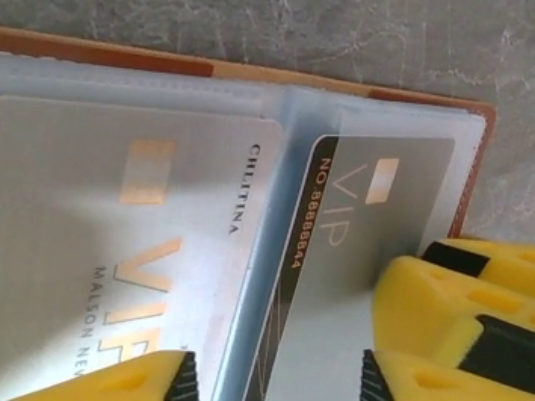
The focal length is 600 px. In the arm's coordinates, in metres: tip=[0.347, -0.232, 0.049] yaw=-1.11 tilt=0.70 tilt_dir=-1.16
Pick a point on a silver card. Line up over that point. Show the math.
Silver card: at (82, 247)
Where the gripper would land: (189, 294)
Error right in the image ≈ -0.017 m
Error up in the image ≈ 0.019 m
Image right, in the arm's axes = (cos(yaw), sin(yaw)) = (cos(-1.11), sin(-1.11)) = (0.445, -0.896)
Image up, in the arm's axes = (-sin(yaw), cos(yaw)) = (0.896, 0.445)
Move = error right * image right + error up * image up = -0.017 * (0.445, -0.896) + 0.019 * (0.896, 0.445) = (0.009, 0.024) m
Goal = tip + move = (0.347, -0.232) + (0.009, 0.024) = (0.356, -0.208) m
Length of the move = sqrt(0.009^2 + 0.024^2) = 0.026 m
Lined up already (within 0.02 m)? 0.026 >= 0.02, so no
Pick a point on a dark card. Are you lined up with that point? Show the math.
Dark card: at (361, 232)
Where the gripper would land: (189, 294)
Error right in the image ≈ 0.045 m
Error up in the image ≈ -0.006 m (measured in the arm's xy plane; from this camera angle, the point appears above the landing spot)
Image right, in the arm's axes = (cos(yaw), sin(yaw)) = (cos(-1.11), sin(-1.11)) = (0.445, -0.896)
Image up, in the arm's axes = (-sin(yaw), cos(yaw)) = (0.896, 0.445)
Move = error right * image right + error up * image up = 0.045 * (0.445, -0.896) + (-0.006) * (0.896, 0.445) = (0.015, -0.043) m
Goal = tip + move = (0.347, -0.232) + (0.015, -0.043) = (0.362, -0.275) m
Length of the move = sqrt(0.015^2 + (-0.043)^2) = 0.046 m
Lined up (within 0.02 m)? 0.046 >= 0.02, so no
